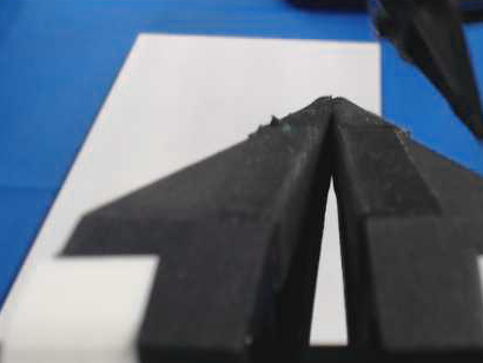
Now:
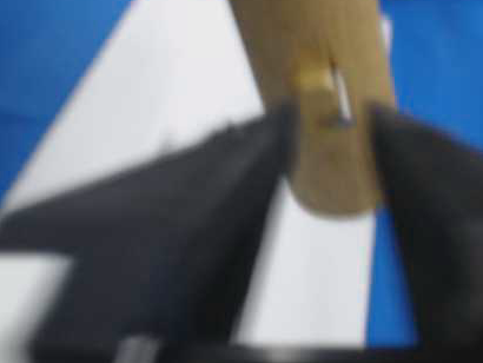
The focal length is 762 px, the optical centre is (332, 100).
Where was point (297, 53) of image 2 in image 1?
moved
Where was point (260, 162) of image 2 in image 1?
on the gripper
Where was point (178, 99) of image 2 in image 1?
[179, 150]
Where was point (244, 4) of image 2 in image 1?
moved
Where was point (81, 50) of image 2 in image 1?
[80, 114]
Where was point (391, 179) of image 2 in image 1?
on the gripper
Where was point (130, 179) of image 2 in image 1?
on the gripper
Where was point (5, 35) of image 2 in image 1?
[4, 110]
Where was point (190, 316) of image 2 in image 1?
on the gripper
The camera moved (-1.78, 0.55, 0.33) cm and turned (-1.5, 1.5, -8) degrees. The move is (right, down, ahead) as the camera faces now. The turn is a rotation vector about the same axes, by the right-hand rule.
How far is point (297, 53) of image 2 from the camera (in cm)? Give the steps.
Match in image 1: it moved, so can't triangulate
Estimated depth: about 20.3 cm
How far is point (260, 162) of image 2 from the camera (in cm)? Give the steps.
Match in image 1: it moves with the camera, so can't triangulate
Estimated depth: about 12.7 cm
